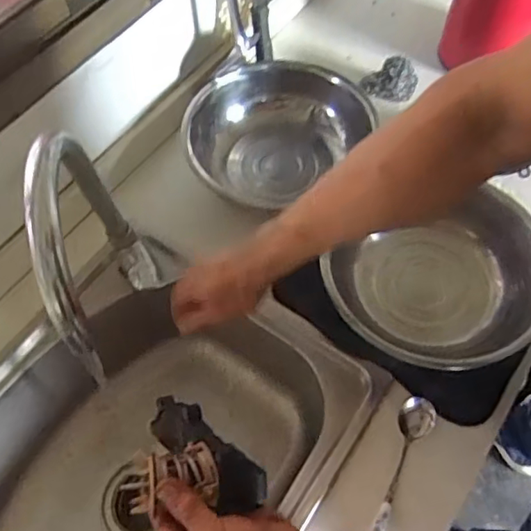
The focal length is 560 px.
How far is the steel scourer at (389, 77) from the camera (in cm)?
86.0
